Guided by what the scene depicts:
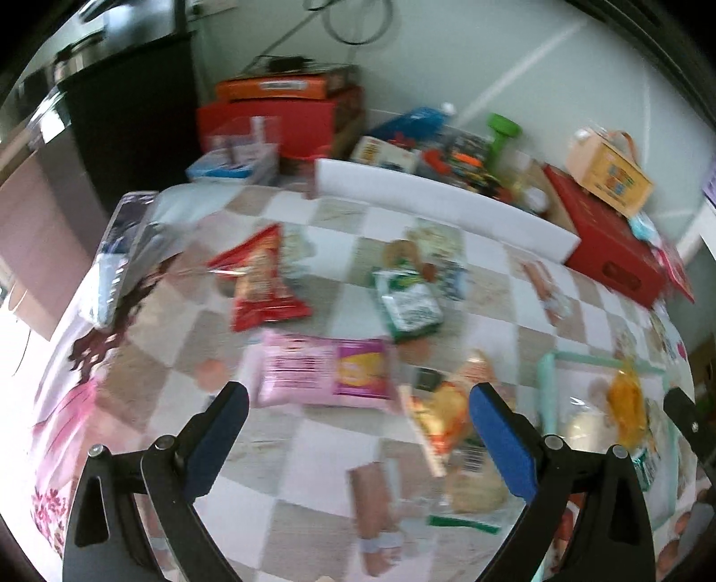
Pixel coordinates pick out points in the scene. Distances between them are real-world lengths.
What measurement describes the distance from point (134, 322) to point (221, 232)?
0.484 ft

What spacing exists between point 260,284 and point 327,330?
7.1cm

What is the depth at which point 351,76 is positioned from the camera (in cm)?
42.1

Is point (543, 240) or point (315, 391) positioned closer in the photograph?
point (315, 391)

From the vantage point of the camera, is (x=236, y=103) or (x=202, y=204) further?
(x=236, y=103)

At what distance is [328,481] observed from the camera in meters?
0.169

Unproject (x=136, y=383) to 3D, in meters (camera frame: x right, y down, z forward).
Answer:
(-0.188, 0.064, 0.172)

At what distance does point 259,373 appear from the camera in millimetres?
183

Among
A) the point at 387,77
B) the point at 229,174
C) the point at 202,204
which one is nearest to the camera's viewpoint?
the point at 202,204

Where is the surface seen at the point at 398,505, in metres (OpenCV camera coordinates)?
(0.030, 0.144, 0.162)

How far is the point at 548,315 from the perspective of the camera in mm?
267

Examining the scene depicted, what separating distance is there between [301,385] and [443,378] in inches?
4.78

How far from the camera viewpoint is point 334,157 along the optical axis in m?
0.388

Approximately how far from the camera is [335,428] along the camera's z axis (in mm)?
192

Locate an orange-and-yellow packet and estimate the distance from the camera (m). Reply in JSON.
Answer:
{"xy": [441, 413], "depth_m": 0.163}

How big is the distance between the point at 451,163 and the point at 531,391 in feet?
1.389

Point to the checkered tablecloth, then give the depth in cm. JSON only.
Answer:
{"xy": [313, 483], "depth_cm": 16.8}

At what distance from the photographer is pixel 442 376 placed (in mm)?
223

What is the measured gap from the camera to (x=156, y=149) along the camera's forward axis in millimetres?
351
